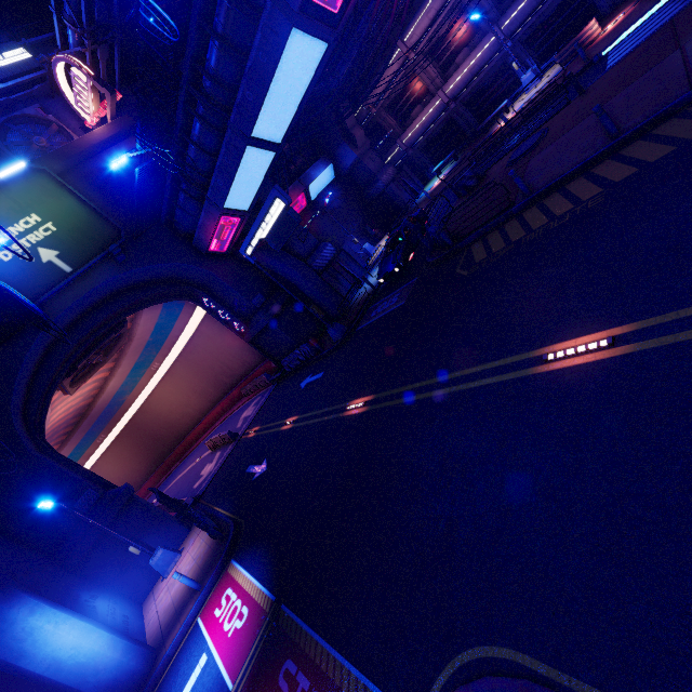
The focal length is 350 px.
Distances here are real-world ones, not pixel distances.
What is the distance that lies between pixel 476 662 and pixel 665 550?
262cm

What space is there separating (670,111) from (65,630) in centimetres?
2222

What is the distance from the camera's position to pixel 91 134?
2083 cm

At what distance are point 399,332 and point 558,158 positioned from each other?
27.6 feet

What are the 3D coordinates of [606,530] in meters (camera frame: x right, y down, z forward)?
(3.18, 2.26, 4.23)

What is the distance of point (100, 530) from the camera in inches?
623

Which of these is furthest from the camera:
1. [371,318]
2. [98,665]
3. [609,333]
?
[371,318]

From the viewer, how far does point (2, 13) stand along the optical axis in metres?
33.1

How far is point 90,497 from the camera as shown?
54.1 ft

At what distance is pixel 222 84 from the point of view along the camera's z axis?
13.5m

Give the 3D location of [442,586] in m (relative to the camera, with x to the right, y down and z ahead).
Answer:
(1.51, 3.75, 5.40)

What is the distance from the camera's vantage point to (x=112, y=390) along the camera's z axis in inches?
1453

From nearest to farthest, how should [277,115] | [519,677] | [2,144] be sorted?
[519,677], [277,115], [2,144]

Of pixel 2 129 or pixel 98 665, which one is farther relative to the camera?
pixel 2 129

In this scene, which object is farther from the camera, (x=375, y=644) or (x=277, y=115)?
(x=277, y=115)

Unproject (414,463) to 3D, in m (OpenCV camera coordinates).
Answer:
(1.56, 2.67, 7.87)

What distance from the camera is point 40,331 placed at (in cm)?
1727

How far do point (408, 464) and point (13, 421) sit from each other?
18444 mm

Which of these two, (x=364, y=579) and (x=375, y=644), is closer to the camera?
(x=375, y=644)

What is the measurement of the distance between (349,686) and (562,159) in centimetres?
1558

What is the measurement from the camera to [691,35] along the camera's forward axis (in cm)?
1070

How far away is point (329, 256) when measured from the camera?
2545 centimetres

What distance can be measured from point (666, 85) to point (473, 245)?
6625 mm
